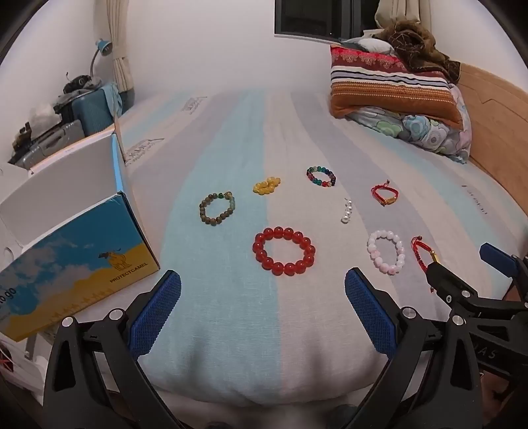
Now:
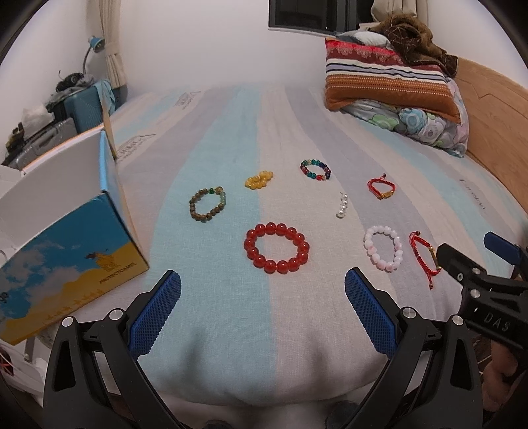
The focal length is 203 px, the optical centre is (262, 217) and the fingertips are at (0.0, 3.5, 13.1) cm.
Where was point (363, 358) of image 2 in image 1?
[365, 359]
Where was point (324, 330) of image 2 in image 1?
[328, 331]
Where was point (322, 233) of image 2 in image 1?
[327, 237]
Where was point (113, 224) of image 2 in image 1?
[127, 225]
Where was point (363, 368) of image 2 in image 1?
[366, 369]
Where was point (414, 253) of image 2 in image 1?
[416, 257]
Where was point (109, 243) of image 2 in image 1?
[122, 243]
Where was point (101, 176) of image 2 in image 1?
[116, 177]
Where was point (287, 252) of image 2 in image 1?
[294, 255]
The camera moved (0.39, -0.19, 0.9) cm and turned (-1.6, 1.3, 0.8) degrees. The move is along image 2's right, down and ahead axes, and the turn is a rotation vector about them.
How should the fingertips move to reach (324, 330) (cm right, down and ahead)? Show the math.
Match in image 1: (328, 331)
Lens distortion: too large to triangulate
Depth by eye ≈ 17.1 cm
Right of the camera ≈ 6.1 cm
Down from the camera ≈ 11.1 cm
Offset = (right, down, depth) - fingertips = (6.1, 11.1, 17.1) - (0.0, 3.5, 13.1) = (6.1, 7.6, 4.0) cm
Would closing now pinch that exact spot? no
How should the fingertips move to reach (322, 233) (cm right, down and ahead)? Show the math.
Match in image 1: (327, 237)
Lens distortion: small
Corrected for the turn = (327, 237) rotated by (1.6, -1.3, -0.8) degrees = (322, 230)
Shift in y = 230 - 233 = -3 px, too small to triangulate
Depth by eye ≈ 26.0 cm
Right of the camera ≈ 7.9 cm
Down from the camera ≈ 2.2 cm
Offset = (right, down, depth) - fingertips = (7.9, 2.2, 26.0) - (0.0, 3.5, 13.1) = (7.9, -1.3, 12.9) cm
Would closing now pinch that exact spot? no
